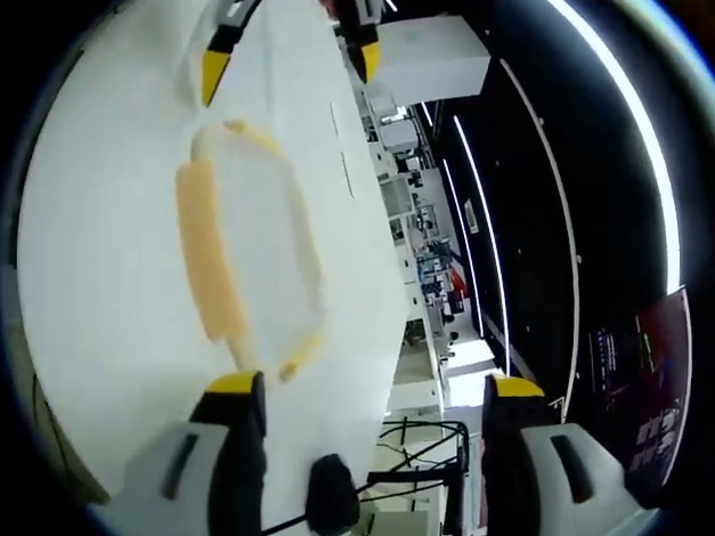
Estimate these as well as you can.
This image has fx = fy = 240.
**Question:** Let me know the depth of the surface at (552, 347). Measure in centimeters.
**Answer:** approximately 250.4 centimeters

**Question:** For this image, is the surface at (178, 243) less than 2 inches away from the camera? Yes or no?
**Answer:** no

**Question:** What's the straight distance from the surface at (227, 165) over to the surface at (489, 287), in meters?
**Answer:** approximately 4.812 meters

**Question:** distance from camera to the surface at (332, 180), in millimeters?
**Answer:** approximately 422 millimeters

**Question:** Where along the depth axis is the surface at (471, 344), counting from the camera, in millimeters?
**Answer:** approximately 4095 millimeters

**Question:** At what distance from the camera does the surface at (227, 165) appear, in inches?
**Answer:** approximately 6.4 inches

